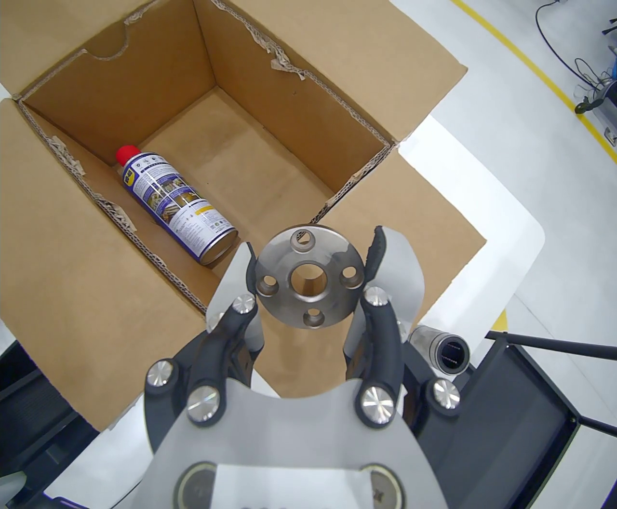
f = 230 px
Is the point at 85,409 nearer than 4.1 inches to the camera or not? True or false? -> false
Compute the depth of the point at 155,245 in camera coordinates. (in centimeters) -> About 21.2 centimeters from the camera.
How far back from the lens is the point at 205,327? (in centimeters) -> 17.8 centimeters or so.
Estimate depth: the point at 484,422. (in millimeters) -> Estimated at 536 millimeters.
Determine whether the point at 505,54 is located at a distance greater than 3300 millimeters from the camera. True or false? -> false
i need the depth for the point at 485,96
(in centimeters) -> Its depth is about 126.1 centimeters.
